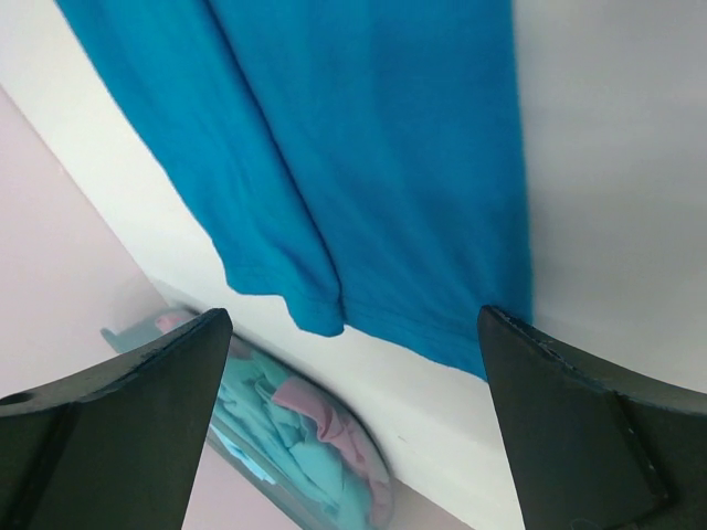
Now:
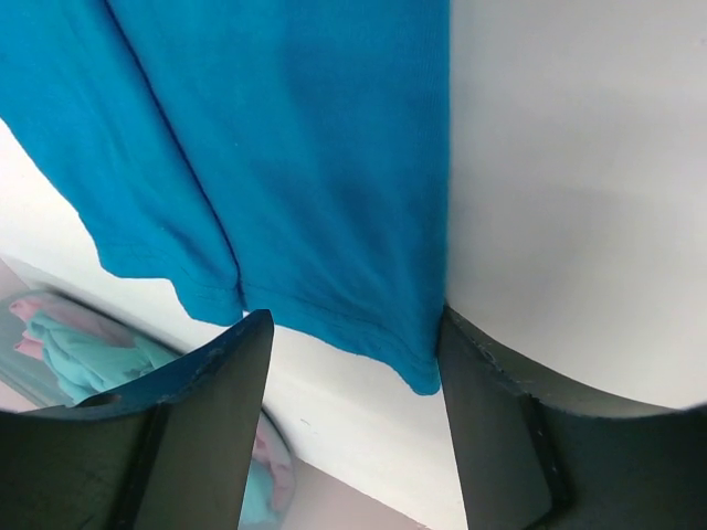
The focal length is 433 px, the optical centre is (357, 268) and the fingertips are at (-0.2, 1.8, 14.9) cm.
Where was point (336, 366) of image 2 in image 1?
[429, 379]
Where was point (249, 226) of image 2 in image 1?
[349, 246]
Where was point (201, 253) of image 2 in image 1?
[309, 271]
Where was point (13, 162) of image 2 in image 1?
[164, 198]
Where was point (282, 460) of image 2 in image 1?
[380, 478]
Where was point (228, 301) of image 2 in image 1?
[330, 314]
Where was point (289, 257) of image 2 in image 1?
[384, 273]
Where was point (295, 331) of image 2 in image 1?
[390, 343]
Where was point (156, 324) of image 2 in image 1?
[269, 338]
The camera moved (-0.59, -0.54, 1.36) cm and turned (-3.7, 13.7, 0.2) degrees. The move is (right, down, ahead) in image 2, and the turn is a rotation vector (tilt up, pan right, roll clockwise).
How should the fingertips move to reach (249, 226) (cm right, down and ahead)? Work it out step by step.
Same point in image 1: (349, 246)
Lens distortion: small
Corrected for the turn = (349, 246) rotated by (3.7, -13.7, -0.2) degrees = (242, 217)
Shift in y = 217 - 226 = -9 px, too small to triangulate
Depth by eye ≈ 16.0 cm
Right of the camera = (x - centre x) × depth / focal length = (249 - 357) × 16.0 / 433 = -4.0 cm
Down from the camera = (y - centre y) × depth / focal length = (226 - 268) × 16.0 / 433 = -1.6 cm
Offset = (right, down, depth) - fingertips = (-4.0, -1.6, 16.0) - (-0.2, 1.8, 14.9) = (-3.8, -3.4, 1.1) cm
Between the fingers? no
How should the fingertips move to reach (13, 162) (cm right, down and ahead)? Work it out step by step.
Same point in image 1: (164, 198)
Lens distortion: small
Corrected for the turn = (164, 198) rotated by (3.7, -13.7, -0.2) degrees = (18, 156)
Shift in y = 156 - 162 = -6 px, too small to triangulate
Depth by eye ≈ 24.5 cm
Right of the camera ≈ -19.7 cm
Down from the camera ≈ -6.1 cm
Offset = (right, down, depth) - fingertips = (-19.7, -6.1, 24.5) - (-0.2, 1.8, 14.9) = (-19.5, -7.9, 9.6) cm
Between the fingers? no
